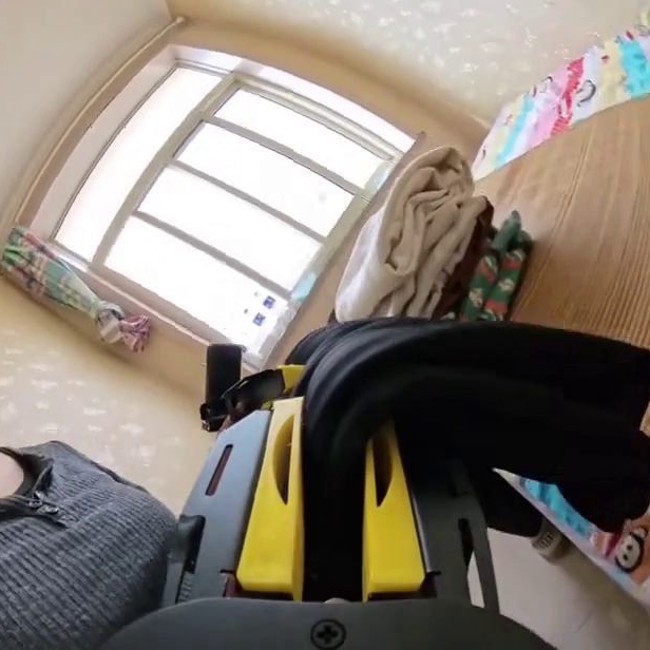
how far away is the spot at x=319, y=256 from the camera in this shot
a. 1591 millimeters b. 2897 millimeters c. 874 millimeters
a
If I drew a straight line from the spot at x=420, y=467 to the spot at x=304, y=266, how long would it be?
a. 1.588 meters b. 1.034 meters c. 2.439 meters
a
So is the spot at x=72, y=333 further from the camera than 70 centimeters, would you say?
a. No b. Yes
b
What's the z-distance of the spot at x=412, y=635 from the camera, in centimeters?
3.0 centimeters
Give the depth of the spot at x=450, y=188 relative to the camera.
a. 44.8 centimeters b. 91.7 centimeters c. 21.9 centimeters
a
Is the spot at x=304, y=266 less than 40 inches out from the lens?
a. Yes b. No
b
